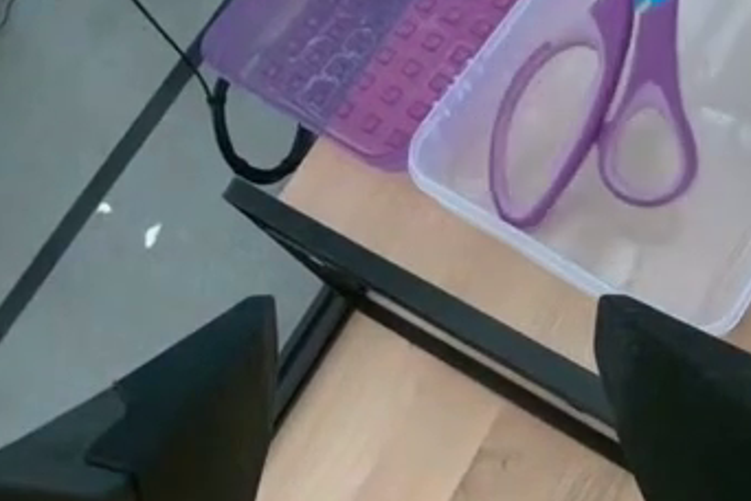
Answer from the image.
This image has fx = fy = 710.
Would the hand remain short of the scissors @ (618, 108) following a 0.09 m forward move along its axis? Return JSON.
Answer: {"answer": true}
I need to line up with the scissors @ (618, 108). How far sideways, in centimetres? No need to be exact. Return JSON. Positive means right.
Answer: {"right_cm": 9}
